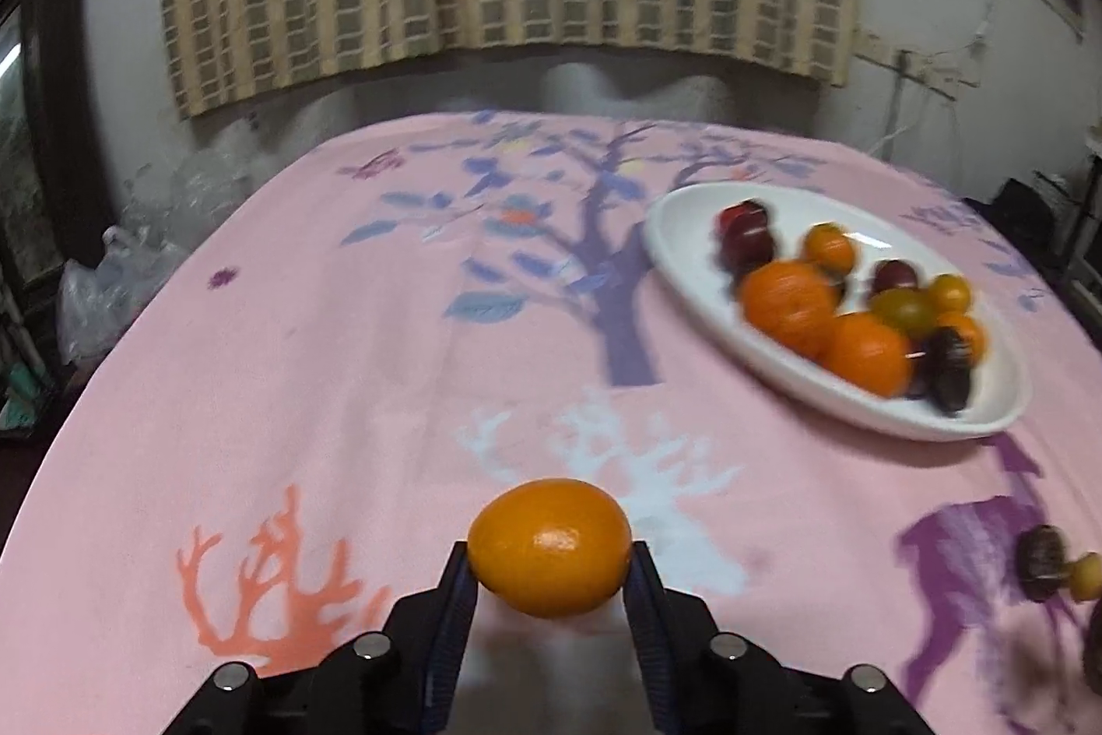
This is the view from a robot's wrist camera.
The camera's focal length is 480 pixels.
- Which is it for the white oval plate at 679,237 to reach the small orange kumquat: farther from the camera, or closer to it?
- Closer.
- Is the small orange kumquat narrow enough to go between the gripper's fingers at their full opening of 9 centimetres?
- Yep.
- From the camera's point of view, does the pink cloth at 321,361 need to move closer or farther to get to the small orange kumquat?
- Closer.
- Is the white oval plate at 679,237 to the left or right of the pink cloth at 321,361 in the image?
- Right.
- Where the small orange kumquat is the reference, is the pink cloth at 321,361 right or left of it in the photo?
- Left.
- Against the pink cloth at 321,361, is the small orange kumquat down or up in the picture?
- Down.
